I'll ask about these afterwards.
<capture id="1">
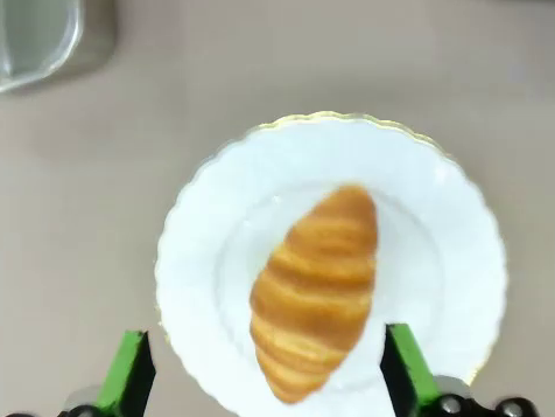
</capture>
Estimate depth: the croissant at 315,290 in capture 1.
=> 0.22 m.
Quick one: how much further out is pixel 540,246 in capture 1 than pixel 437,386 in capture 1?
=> 0.13 m.
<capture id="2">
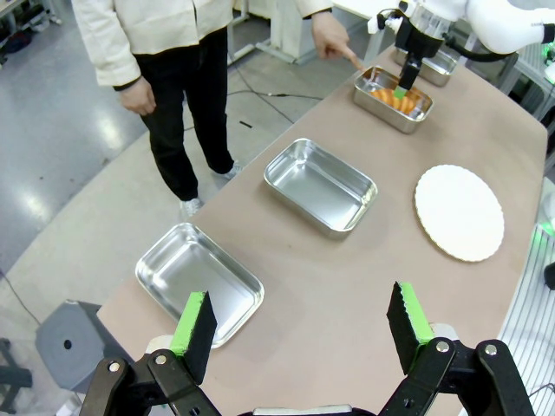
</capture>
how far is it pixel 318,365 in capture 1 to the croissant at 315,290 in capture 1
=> 0.05 m.
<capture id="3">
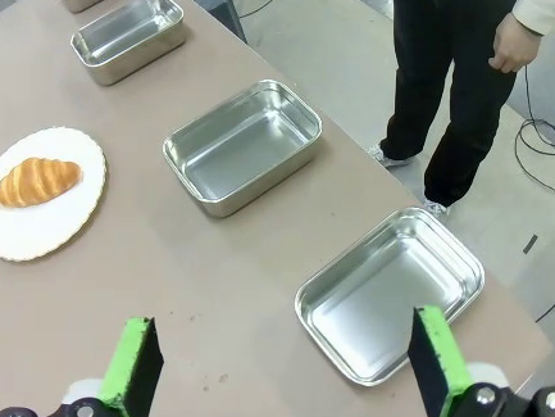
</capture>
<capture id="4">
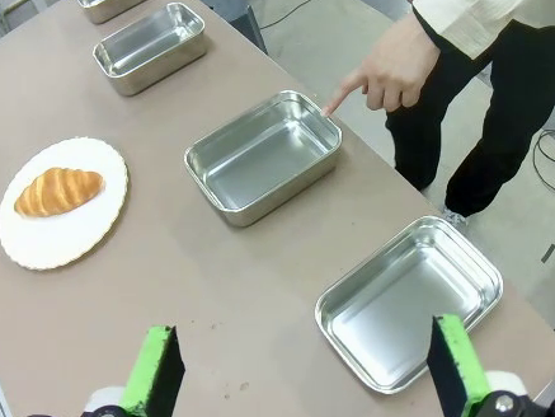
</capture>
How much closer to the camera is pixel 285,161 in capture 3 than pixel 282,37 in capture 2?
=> 1.55 m.
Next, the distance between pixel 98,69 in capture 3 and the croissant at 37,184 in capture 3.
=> 0.21 m.
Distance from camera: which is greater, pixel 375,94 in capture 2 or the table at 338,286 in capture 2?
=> Pixel 375,94 in capture 2.
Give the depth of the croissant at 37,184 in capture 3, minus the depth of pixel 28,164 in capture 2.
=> -1.15 m.
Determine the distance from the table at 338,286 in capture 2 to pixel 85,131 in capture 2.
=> 2.09 m.
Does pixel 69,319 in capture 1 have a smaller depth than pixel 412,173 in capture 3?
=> Yep.
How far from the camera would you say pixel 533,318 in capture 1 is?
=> 0.24 m.
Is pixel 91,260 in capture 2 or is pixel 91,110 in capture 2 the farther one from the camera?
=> Pixel 91,110 in capture 2.
